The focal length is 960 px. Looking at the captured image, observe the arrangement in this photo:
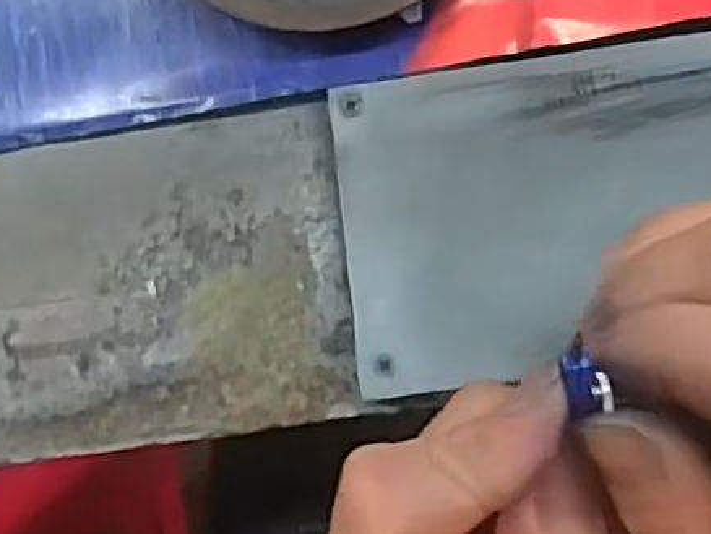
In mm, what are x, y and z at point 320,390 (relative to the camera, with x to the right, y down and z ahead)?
(-11, 37, 300)

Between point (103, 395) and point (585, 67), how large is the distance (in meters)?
0.18

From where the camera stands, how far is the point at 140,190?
0.30 m

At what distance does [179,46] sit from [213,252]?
67 millimetres

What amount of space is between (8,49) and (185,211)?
0.08 metres

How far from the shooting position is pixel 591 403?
180 mm

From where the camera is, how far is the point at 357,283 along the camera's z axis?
28.9 cm

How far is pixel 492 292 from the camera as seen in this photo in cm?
28.5

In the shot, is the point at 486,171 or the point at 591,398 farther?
the point at 486,171

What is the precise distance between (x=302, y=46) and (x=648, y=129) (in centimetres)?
10.6

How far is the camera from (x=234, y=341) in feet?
0.99

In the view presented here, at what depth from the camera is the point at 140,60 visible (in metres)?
0.30

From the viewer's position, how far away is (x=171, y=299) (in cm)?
30.3

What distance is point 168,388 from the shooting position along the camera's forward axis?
305 millimetres

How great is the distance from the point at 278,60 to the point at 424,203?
64mm

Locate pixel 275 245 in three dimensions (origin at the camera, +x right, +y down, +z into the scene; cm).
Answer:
(-2.5, -0.7, 30.0)

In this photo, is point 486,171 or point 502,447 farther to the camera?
point 486,171

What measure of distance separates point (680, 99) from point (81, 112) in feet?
0.60

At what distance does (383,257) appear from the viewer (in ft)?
0.94

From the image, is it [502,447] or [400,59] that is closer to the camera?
[502,447]

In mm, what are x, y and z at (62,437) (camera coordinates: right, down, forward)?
(-93, 53, 309)
